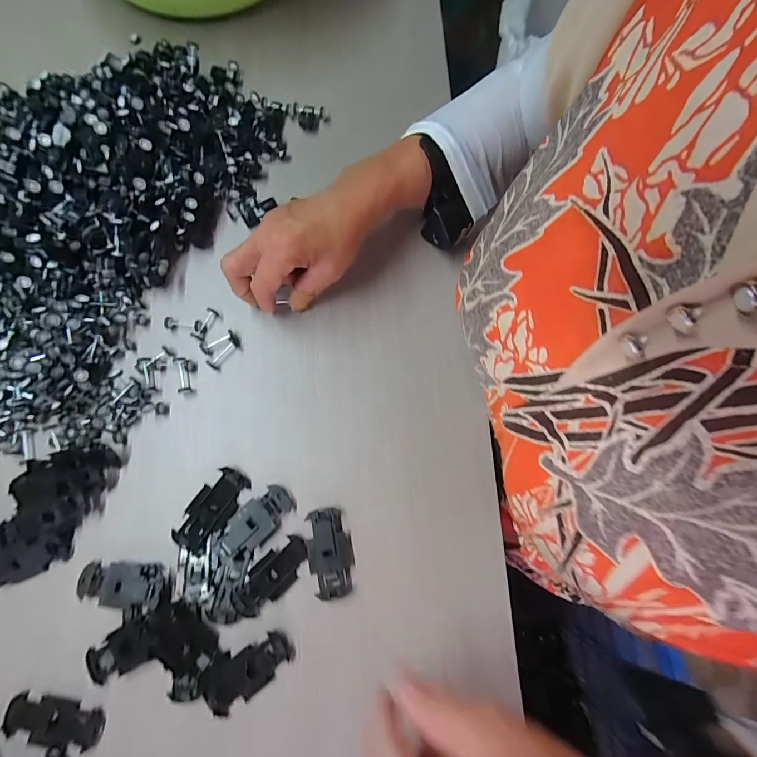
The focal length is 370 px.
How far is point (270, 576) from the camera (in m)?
0.28
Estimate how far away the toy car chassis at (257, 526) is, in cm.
29.2
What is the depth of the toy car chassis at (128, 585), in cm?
27.9
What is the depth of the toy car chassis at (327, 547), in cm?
28.9
